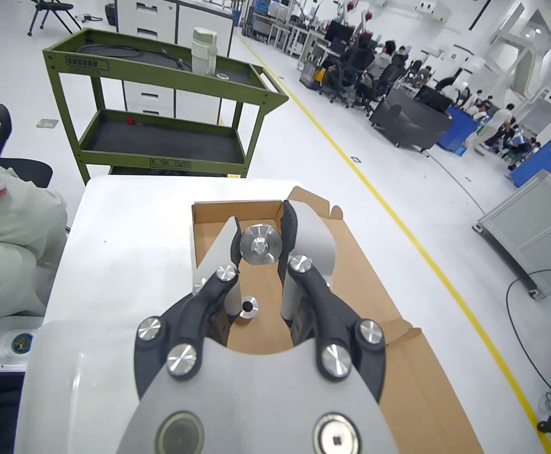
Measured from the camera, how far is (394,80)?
3500 mm

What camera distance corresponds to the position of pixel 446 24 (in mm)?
4115

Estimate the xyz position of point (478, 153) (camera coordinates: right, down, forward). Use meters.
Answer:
(5.258, -1.630, 4.818)

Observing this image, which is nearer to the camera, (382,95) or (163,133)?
(163,133)

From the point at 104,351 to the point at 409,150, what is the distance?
4.274 m

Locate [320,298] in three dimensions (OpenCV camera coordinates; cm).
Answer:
(1.9, 3.0, 7.6)

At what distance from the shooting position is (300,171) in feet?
6.043

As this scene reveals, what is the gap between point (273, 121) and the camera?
2370 millimetres

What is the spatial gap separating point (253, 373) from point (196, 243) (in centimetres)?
42.3

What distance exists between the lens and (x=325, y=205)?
60.0 cm

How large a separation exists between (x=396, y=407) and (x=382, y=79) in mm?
4683

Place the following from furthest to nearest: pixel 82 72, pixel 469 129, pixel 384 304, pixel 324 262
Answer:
pixel 469 129 > pixel 82 72 > pixel 384 304 > pixel 324 262

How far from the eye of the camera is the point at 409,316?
3.881 feet

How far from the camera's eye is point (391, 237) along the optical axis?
1.633 meters

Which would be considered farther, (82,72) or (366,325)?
(82,72)

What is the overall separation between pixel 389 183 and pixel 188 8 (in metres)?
2.328

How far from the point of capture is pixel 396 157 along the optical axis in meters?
2.947
